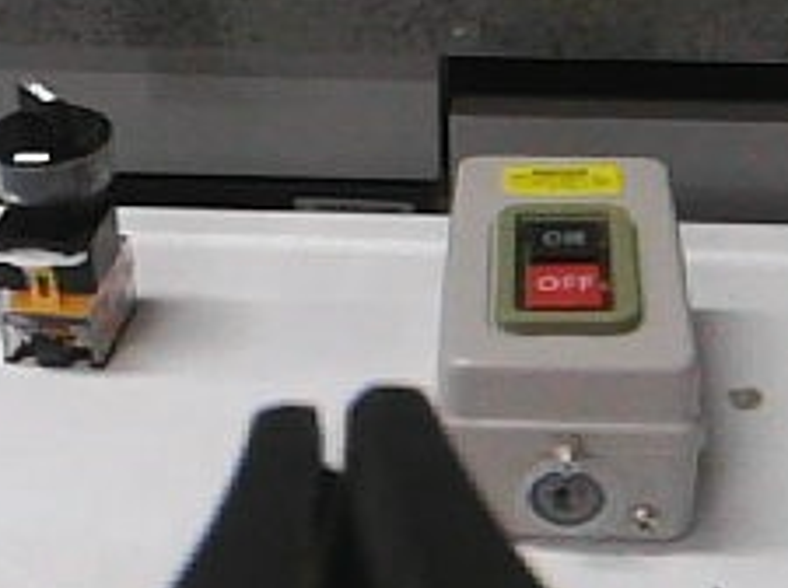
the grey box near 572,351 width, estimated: 0.06 m
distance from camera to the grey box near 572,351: 0.38 m
